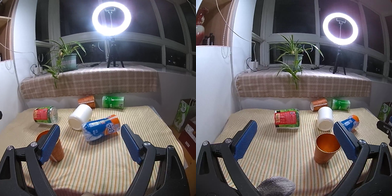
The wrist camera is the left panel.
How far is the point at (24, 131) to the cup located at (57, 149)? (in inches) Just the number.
10.5
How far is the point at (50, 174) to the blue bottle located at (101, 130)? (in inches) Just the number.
8.2
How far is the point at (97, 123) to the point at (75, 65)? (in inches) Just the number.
19.2
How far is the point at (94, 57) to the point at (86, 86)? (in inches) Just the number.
32.3
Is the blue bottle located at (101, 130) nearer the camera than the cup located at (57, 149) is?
nope
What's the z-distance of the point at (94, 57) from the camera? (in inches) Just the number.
45.8
